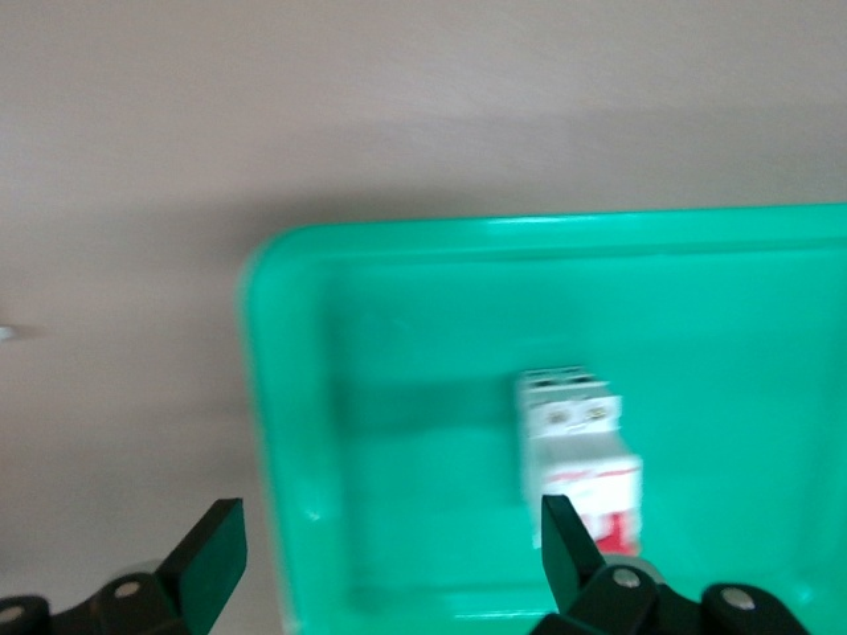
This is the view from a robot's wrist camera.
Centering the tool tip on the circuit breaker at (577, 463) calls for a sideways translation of 2.8in right.
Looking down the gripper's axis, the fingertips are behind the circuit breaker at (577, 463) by 1.6in.
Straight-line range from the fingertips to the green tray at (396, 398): 3.9in.
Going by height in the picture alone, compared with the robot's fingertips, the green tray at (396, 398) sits higher.
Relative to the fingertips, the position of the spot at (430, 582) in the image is lower.
